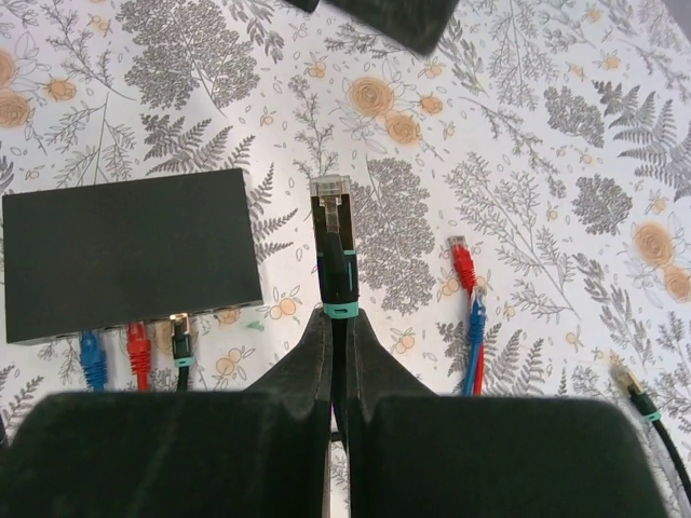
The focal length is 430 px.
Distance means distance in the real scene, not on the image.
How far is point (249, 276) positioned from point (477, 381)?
18.4 centimetres

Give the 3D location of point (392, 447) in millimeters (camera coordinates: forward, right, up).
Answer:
(33, 4, -14)

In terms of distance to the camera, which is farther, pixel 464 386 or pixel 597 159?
pixel 597 159

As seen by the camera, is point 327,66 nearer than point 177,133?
No

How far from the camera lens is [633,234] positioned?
0.380 metres

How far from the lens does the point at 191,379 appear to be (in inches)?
11.54

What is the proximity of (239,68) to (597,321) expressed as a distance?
1.214 ft

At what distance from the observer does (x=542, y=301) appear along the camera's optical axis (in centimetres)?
34.9

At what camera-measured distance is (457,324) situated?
33.3cm

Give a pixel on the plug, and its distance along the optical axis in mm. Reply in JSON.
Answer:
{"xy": [330, 200], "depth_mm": 123}

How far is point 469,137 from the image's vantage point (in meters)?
0.377

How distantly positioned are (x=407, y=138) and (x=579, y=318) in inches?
8.26

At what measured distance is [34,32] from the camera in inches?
13.27

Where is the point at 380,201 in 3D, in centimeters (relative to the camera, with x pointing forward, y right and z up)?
(34.8, 2.8, 5.1)

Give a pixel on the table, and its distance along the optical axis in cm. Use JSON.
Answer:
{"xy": [518, 130], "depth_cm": 38.8}

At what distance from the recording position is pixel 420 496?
29 mm

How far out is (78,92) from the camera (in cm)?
33.1

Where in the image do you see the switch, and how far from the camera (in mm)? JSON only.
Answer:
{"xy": [130, 251], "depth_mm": 284}

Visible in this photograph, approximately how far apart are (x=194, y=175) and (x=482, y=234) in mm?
232
